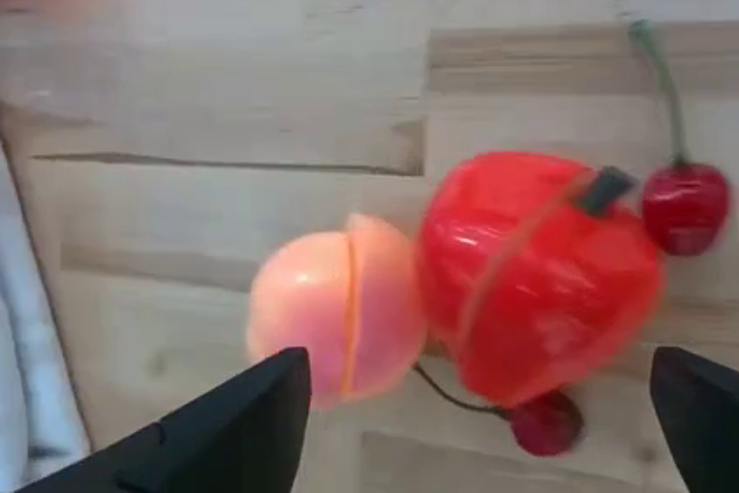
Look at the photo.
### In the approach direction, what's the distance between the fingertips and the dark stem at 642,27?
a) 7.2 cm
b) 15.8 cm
a

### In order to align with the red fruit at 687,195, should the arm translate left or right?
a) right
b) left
a

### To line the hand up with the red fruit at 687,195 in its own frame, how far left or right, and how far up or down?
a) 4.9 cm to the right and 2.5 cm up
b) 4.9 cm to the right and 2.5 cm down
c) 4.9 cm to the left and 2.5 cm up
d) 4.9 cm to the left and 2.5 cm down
a

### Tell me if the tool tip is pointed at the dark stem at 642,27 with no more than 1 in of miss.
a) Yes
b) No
b

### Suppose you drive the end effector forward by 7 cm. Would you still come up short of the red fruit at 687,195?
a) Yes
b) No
b

